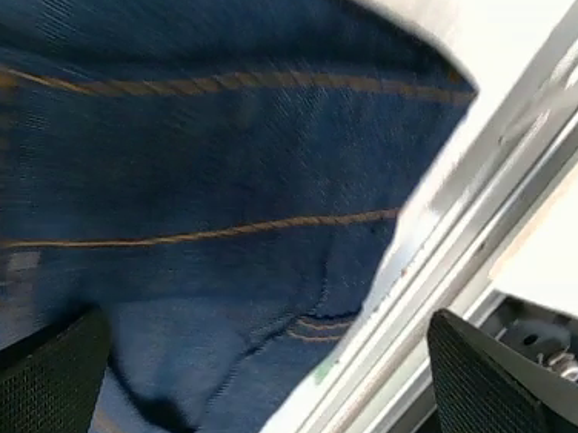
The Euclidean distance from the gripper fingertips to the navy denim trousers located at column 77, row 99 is 67 mm.
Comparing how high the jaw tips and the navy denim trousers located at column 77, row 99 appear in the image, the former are lower.
